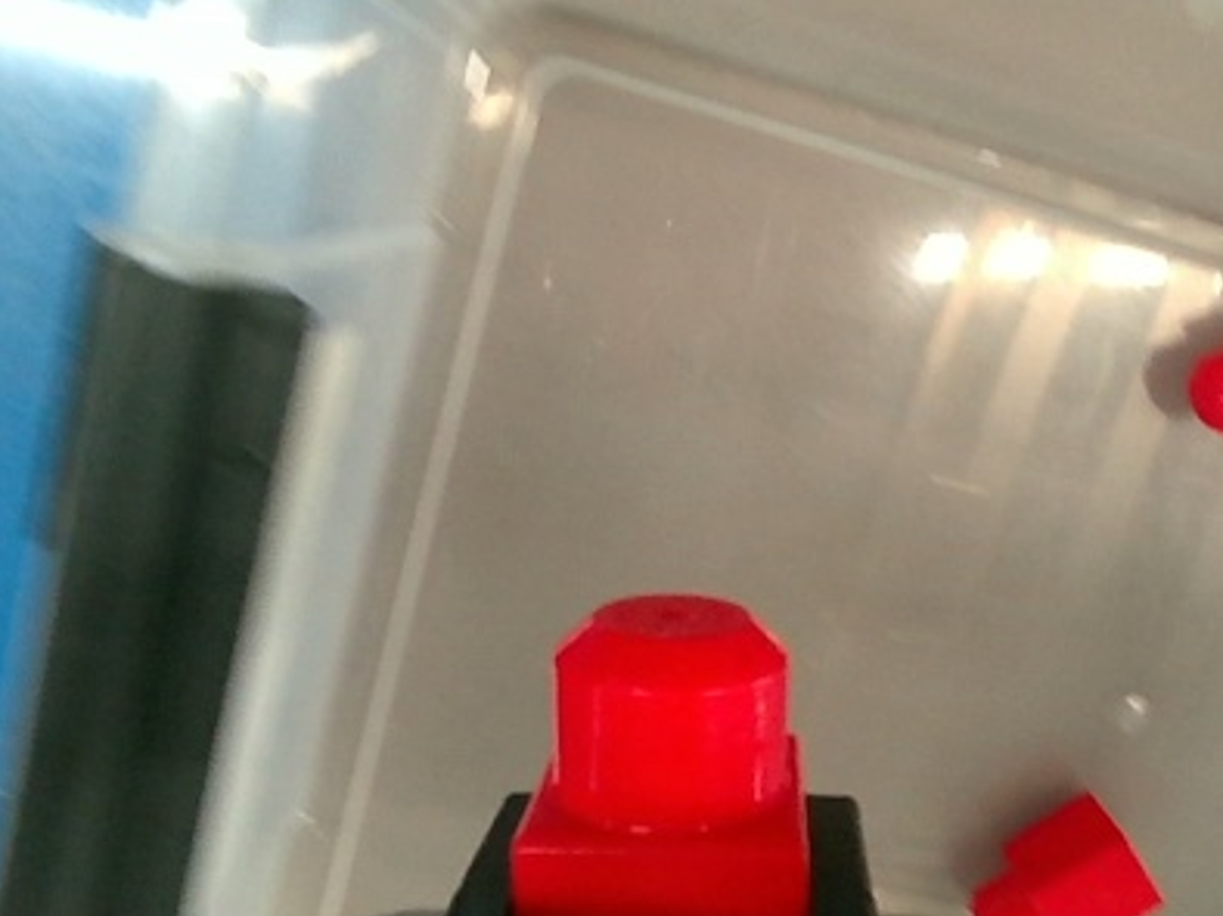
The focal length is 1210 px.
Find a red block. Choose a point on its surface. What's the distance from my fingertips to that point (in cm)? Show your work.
Where the fingertips would meet: pixel (676, 912), depth ~ 16.4 cm
Red block: pixel (659, 898), depth ~ 12.7 cm
Forward = object depth - fingertip depth = 12.7 - 16.4 = -3.7 cm
Right of the fingertips ~ 0.1 cm
Down from the fingertips ~ -1.6 cm
Straight-line distance = sqrt(forward**2 + right**2 + down**2) = sqrt((-3.7)**2 + 0.1**2 + (-1.6)**2) = 4.0 cm
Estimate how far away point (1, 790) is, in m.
0.20
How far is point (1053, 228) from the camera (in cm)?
37.4
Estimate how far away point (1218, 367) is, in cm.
37.5
